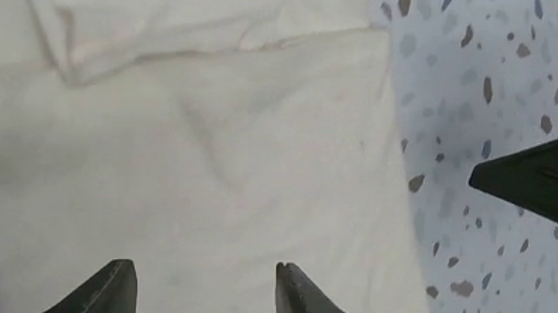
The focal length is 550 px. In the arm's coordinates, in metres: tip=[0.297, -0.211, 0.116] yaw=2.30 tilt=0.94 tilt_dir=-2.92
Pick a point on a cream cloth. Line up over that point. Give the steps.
Cream cloth: pixel (232, 153)
Spot straight below the gripper: (71, 224)
Offset right in the picture ≈ 0.085 m
Offset up in the picture ≈ 0.030 m
Picture right, in the arm's axes = (cos(yaw), sin(yaw)) = (cos(2.30), sin(2.30)) = (-0.666, 0.746)
Picture up, in the arm's axes = (-sin(yaw), cos(yaw)) = (-0.746, -0.666)
Move = offset right × picture right + offset up × picture up = 0.085 × (-0.666, 0.746) + 0.030 × (-0.746, -0.666) = (-0.079, 0.043) m
Goal = tip + move = (0.297, -0.211) + (-0.079, 0.043) = (0.218, -0.168) m
Length of the move = √((-0.079)² + 0.043²) = 0.090 m
Lined up before moving (within 0.02 m)? 0.090 ≥ 0.02, so no
